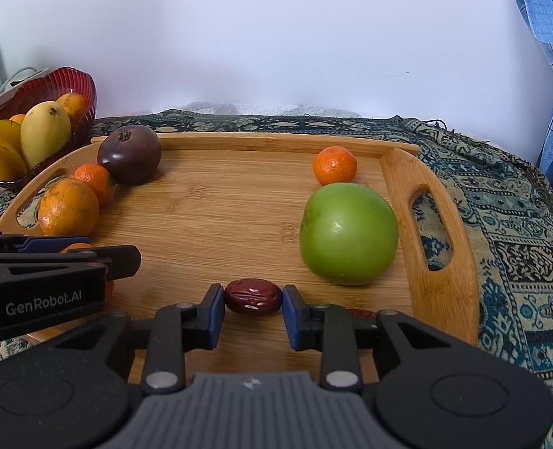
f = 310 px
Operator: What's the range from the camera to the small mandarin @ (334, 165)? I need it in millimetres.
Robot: I'd estimate 246 millimetres.
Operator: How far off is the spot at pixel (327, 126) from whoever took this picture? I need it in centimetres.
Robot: 39.8 centimetres.
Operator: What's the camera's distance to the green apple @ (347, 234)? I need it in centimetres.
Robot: Maybe 15.3 centimetres.
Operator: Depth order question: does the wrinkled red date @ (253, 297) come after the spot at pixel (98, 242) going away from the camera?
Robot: Nope.
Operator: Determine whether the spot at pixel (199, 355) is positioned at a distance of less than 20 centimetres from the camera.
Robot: Yep.
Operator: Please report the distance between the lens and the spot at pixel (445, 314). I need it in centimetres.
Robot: Roughly 14.8 centimetres.
